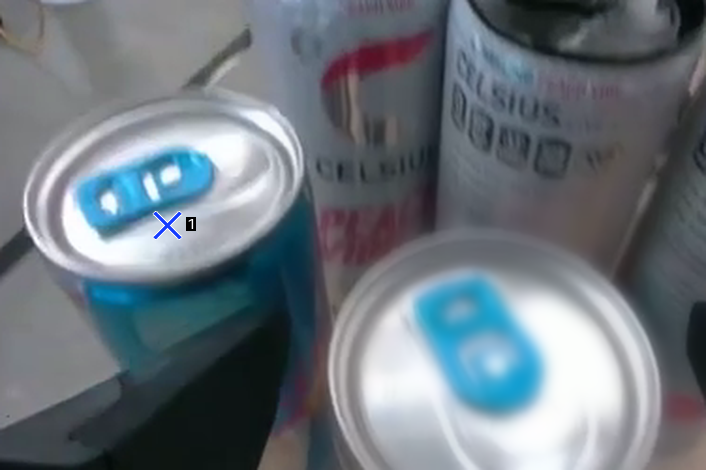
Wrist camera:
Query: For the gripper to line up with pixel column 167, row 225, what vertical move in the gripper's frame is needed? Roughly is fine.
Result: 17 millimetres up
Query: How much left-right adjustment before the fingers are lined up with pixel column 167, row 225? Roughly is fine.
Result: 58 millimetres left
